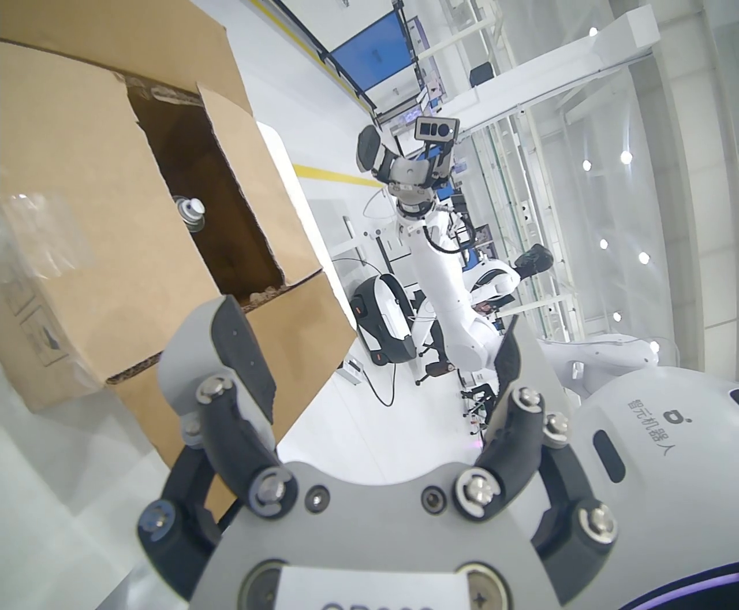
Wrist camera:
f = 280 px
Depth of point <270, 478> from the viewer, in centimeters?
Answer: 6.1 centimeters
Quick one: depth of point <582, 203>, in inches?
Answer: 205.4 inches
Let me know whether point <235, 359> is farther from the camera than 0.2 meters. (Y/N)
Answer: N
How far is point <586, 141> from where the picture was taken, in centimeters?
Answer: 488.1 centimeters
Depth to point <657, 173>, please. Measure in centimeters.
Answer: 400.5 centimeters
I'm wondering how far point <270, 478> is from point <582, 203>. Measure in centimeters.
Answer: 686.6 centimeters
